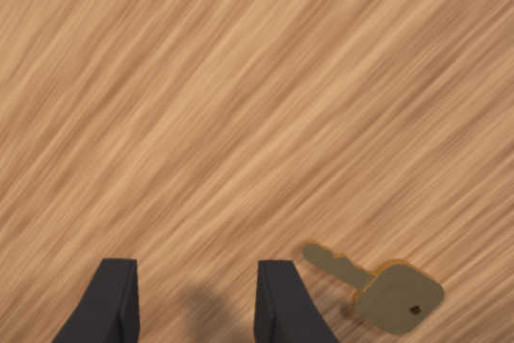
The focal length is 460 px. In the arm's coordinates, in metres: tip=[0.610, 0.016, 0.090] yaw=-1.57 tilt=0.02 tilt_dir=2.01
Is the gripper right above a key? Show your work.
Key: at (382, 289)
Where the gripper would land: (199, 242)
Offset right in the image: about 0.062 m
Offset up in the image: about -0.015 m
Image right, in the arm's axes = (cos(yaw), sin(yaw)) = (cos(-1.57), sin(-1.57)) = (0.001, -1.000)
Image up, in the arm's axes = (-sin(yaw), cos(yaw)) = (1.000, 0.001)
Move = offset right * image right + offset up * image up = 0.062 * (0.001, -1.000) + (-0.015) * (1.000, 0.001) = (-0.015, -0.062) m
New position = tip + move = (0.610, 0.016) + (-0.015, -0.062) = (0.595, -0.046) m
Distance to move = sqrt((-0.015)^2 + (-0.062)^2) = 0.064 m
Lined up (within 0.02 m)? 0.064 >= 0.02, so no
